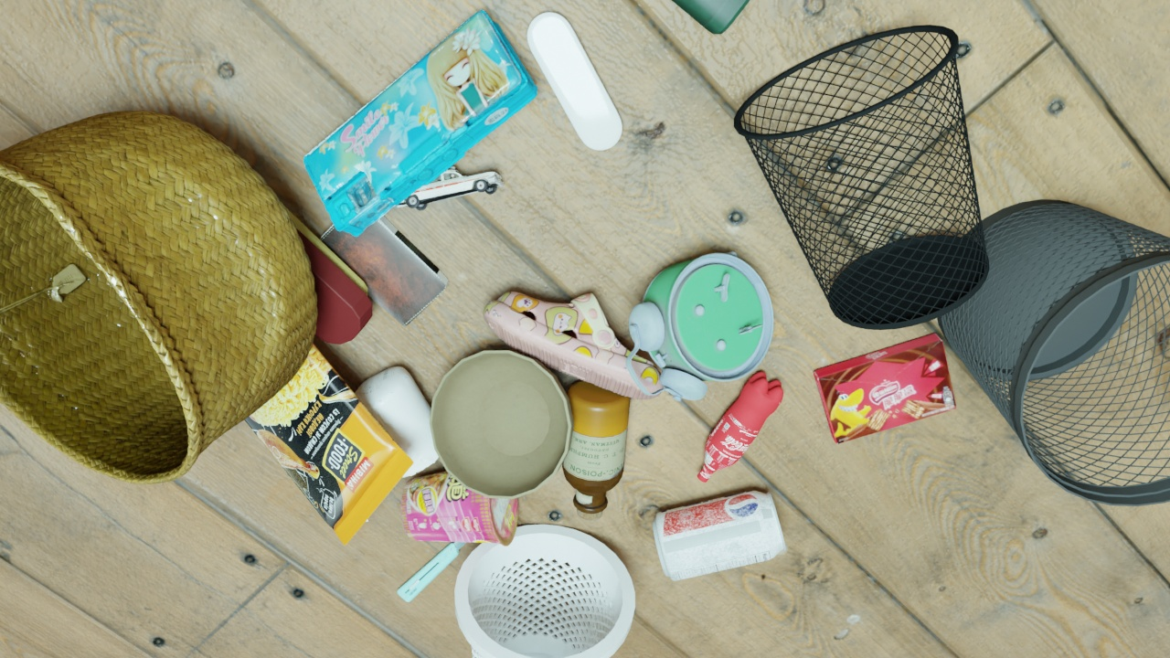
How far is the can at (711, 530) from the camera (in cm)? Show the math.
Edges: (656, 548), (779, 520)
Physical size parallel to the image plane ≈ 14.2 cm
Size in the image = √((779 - 656)² + (548 - 520)²) = 126 px
Focal length ≈ 840 px
Depth = focal length × physical size / size in the image = 840 × 14.2 / 126 = 94.7 cm
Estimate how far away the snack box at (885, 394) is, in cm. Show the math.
Edges: (824, 408), (948, 369)
Physical size parallel to the image plane ≈ 14.0 cm
Size in the image = √((948 - 824)² + (408 - 369)²) = 130 px
Depth = focal length × physical size / size in the image = 840 × 14.0 / 130 = 90.5 cm
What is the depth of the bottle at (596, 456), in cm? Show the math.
Edges: (598, 387), (591, 514)
Physical size parallel to the image plane ≈ 13.9 cm
Size in the image = √((598 - 591)² + (514 - 387)²) = 127 px
Depth = focal length × physical size / size in the image = 840 × 13.9 / 127 = 91.9 cm
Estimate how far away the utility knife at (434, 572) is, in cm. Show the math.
Edges: (400, 598), (461, 542)
Physical size parallel to the image plane ≈ 10.0 cm
Size in the image = √((461 - 400)² + (598 - 542)²) = 83 px
Depth = focal length × physical size / size in the image = 840 × 10.0 / 83 = 101.2 cm
